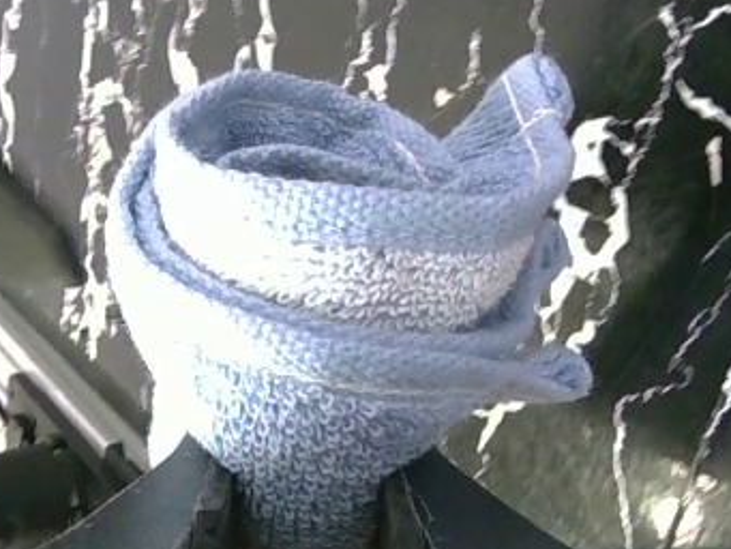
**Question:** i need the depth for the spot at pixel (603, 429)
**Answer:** 23.8 centimetres

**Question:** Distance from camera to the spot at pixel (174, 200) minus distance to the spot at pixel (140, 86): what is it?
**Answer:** -31.3 centimetres

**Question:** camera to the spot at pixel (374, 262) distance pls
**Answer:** 9.4 centimetres

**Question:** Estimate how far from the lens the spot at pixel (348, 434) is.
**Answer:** 10.1 centimetres

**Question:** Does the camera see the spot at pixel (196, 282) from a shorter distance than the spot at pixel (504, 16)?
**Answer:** yes

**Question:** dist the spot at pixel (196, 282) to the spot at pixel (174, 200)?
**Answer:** 1.0 centimetres

